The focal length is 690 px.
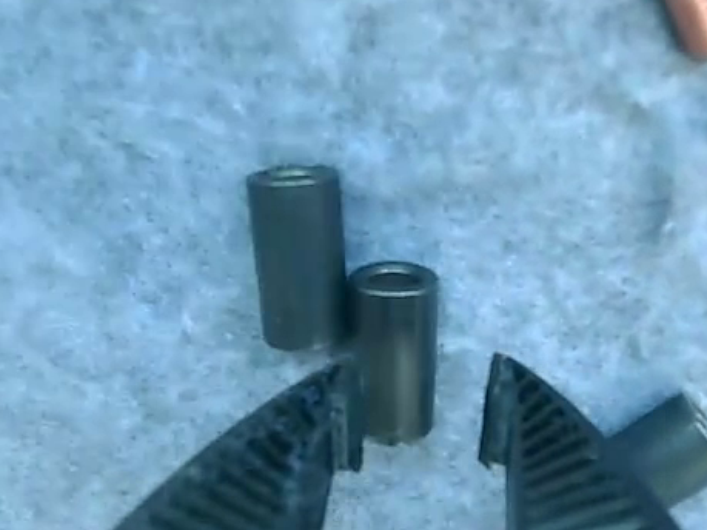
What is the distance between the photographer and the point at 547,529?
8.4cm

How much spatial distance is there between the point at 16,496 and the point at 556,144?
160mm

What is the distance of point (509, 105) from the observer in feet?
0.42

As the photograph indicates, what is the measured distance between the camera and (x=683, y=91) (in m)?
0.12

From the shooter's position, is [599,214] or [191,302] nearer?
[599,214]

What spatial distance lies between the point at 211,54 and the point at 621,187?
8.3cm

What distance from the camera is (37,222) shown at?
0.521ft

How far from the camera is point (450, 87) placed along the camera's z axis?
12.9 cm

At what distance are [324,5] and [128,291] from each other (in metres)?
0.08

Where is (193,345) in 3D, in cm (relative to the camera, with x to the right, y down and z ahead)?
(-3.6, 1.8, 16.1)

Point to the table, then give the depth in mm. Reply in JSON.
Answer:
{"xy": [85, 111], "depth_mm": 147}

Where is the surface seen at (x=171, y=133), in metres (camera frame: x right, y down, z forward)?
(-0.037, -0.027, 0.145)

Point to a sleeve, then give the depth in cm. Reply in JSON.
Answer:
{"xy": [395, 344], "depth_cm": 13.6}

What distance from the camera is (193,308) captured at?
0.518ft

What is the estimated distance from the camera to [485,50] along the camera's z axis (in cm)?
12.6

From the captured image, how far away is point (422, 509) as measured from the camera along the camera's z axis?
16.3 cm

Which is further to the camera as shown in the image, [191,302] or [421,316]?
[191,302]

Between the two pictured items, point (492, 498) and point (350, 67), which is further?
point (492, 498)

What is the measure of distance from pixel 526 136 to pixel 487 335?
0.139 ft
